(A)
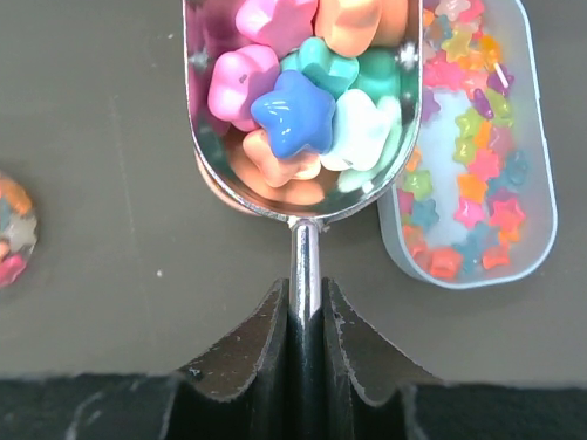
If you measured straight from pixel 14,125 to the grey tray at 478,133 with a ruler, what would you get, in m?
0.289 m
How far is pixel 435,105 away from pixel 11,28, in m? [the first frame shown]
0.266 m
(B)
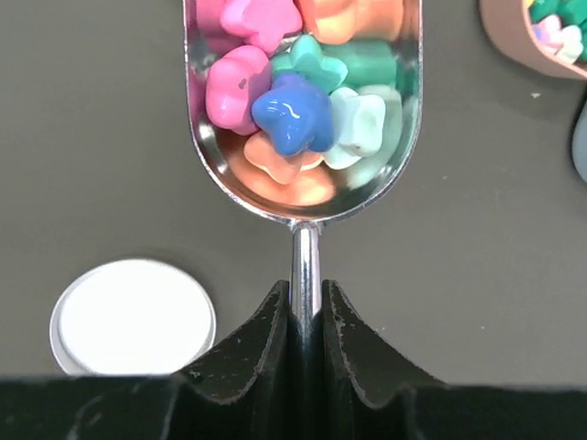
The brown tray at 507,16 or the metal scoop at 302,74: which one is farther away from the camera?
the brown tray
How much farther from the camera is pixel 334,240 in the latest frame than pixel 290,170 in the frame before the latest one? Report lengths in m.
0.162 m
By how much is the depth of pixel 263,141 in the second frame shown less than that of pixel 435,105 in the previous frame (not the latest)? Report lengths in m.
0.183 m
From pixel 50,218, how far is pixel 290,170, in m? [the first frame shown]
0.219 m
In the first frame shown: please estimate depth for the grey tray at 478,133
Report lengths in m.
0.296 m
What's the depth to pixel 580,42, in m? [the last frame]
0.253 m
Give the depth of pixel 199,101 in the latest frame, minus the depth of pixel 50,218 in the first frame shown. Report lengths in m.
-0.166 m
